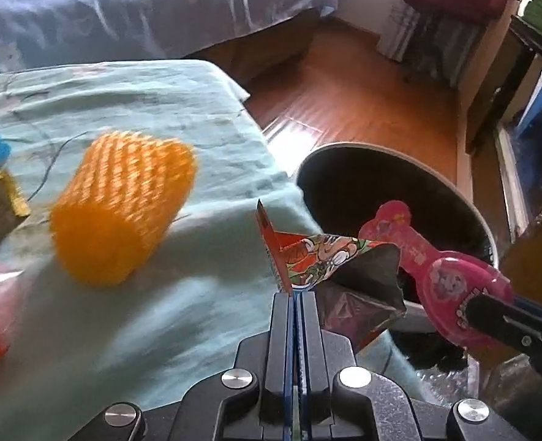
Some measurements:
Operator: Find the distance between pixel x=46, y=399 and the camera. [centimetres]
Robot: Maybe 13.5cm.
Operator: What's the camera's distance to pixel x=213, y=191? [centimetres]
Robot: That's 25.0cm.
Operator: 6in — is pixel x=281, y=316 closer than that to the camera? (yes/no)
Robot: yes
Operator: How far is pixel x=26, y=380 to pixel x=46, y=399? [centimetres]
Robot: The distance is about 1.4cm.
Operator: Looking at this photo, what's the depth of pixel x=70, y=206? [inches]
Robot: Approximately 6.0in.
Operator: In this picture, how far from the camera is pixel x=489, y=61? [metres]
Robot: Estimated at 1.395m.
